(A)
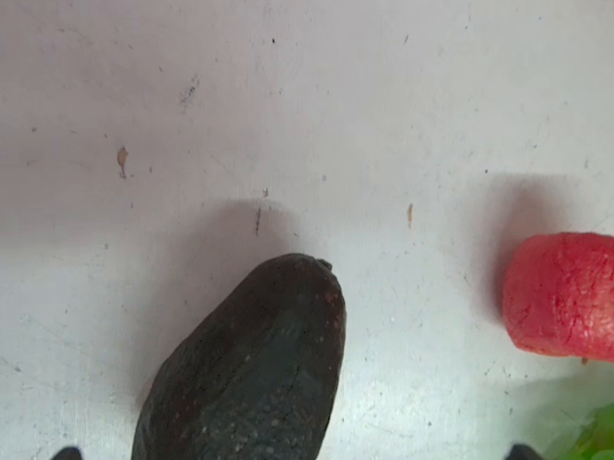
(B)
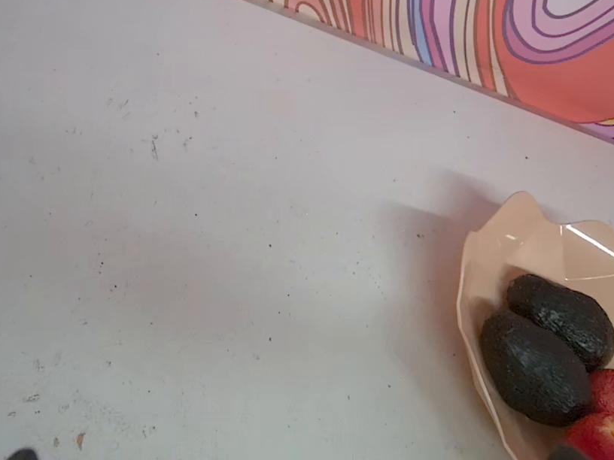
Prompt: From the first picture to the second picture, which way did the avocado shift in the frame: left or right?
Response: right

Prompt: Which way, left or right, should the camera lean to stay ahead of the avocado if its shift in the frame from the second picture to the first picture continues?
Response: left

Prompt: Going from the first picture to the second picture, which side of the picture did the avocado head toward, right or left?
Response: right

